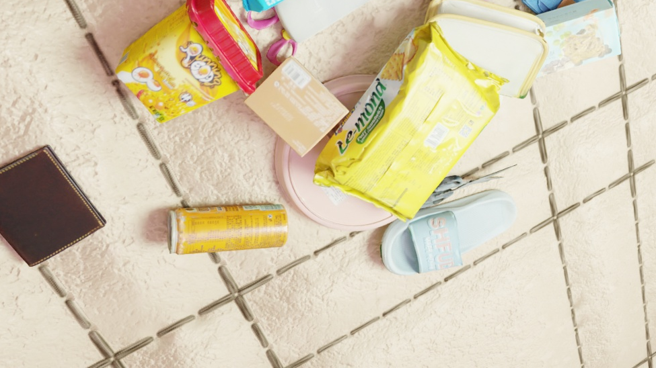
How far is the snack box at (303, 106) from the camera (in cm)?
74.2
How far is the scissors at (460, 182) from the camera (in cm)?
95.0
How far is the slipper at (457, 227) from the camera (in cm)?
96.7
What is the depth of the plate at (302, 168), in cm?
84.4
